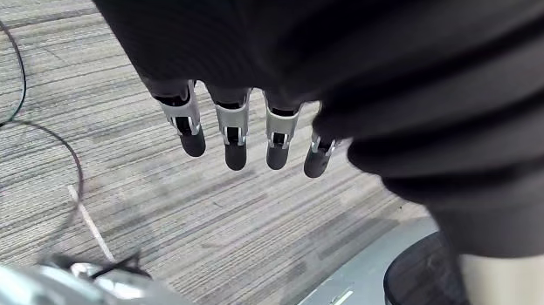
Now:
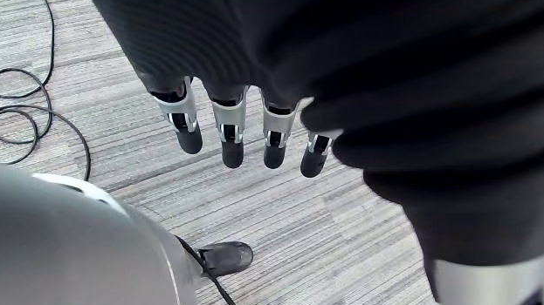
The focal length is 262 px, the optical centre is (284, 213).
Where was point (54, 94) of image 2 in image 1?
out of view
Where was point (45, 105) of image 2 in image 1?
out of view
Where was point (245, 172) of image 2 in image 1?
hidden
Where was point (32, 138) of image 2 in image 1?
out of view
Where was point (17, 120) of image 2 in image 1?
out of view
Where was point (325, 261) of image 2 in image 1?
hidden
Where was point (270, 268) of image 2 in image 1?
hidden
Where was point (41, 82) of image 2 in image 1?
out of view
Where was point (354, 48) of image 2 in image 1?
on the gripper
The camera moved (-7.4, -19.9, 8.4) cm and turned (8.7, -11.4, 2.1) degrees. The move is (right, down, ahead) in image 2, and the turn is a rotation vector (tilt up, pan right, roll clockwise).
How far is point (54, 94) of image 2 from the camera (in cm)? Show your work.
In image 1: out of view, so can't triangulate
Estimated depth ≈ 54.2 cm
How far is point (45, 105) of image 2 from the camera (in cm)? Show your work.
In image 1: out of view, so can't triangulate
Estimated depth ≈ 53.5 cm
